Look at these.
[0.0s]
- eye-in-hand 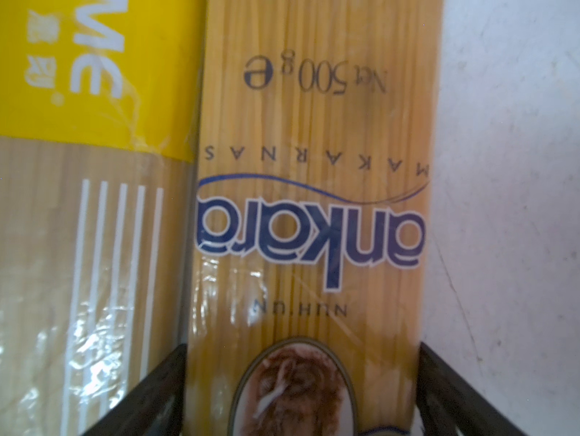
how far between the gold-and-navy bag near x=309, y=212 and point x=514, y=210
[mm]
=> 84 millimeters
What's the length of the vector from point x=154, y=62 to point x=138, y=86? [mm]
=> 10 millimeters
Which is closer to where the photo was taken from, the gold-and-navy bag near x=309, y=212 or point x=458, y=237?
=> the gold-and-navy bag near x=309, y=212
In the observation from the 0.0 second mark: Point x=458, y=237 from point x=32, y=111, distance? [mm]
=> 156 millimeters
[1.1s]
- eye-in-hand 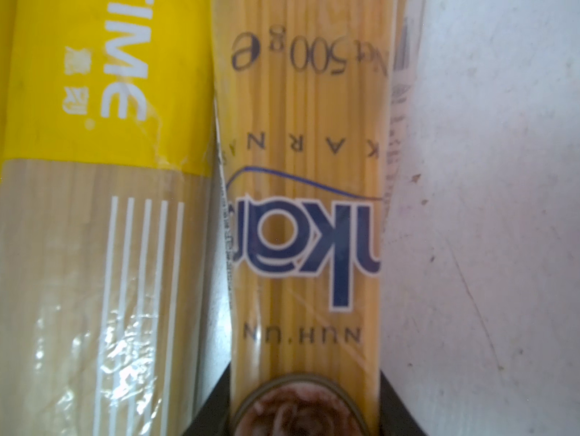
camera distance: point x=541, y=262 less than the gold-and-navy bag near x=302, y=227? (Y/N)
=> N
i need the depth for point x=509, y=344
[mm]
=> 91 millimeters
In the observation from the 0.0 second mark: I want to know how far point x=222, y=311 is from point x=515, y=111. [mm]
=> 127 millimeters
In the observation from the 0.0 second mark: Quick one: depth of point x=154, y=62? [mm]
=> 84 millimeters
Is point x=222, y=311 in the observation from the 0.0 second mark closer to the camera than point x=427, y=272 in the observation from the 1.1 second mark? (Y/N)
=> Y
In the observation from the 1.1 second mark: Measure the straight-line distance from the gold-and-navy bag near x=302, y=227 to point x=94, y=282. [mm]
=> 81 millimeters
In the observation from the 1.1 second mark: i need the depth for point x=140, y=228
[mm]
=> 89 millimeters
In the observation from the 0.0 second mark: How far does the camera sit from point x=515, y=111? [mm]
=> 92 millimeters
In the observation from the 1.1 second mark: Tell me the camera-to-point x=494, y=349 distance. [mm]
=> 91 millimeters
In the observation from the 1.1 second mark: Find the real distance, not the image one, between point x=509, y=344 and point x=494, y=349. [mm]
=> 6 millimeters
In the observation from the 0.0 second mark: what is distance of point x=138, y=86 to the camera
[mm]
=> 83 millimeters
